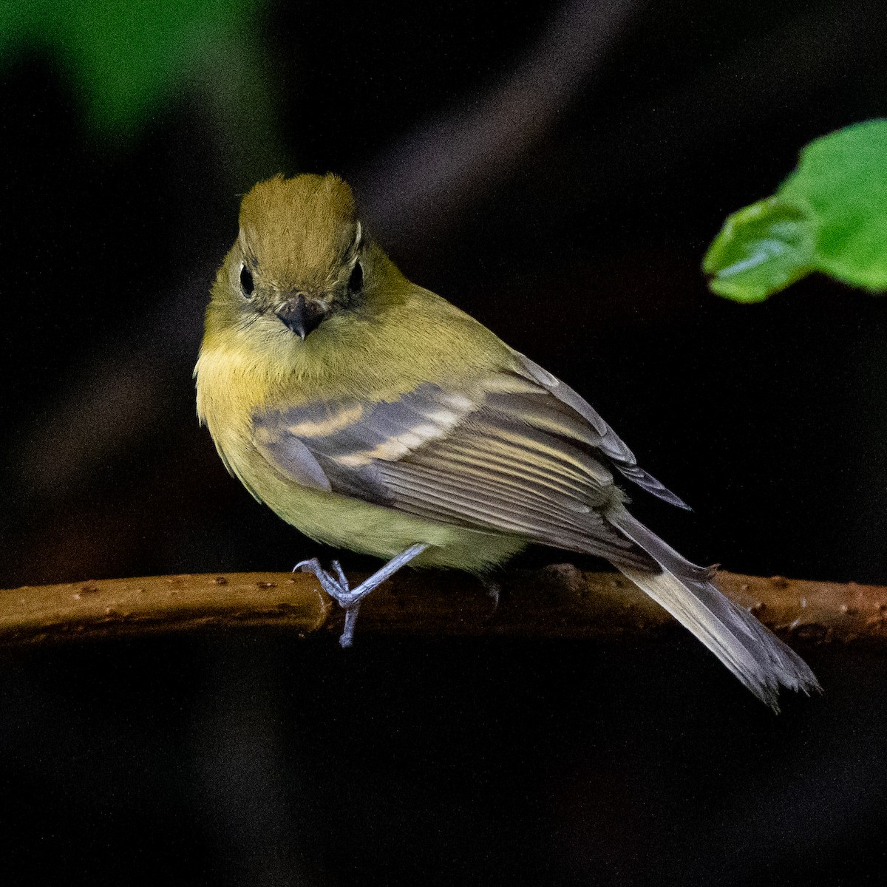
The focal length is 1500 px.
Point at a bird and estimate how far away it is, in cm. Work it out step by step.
Location: (425, 426)
Opposite edges: (216, 279), (806, 692)
Size in the image = √((806 - 216)² + (692 - 279)²) = 720 px
Real size ≈ 12.4 cm
Depth = focal length × real size / size in the image = 1500 × 12.4 / 720 = 25.8 cm
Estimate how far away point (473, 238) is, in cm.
27.0
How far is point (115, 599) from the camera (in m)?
0.225
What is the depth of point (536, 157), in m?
0.267
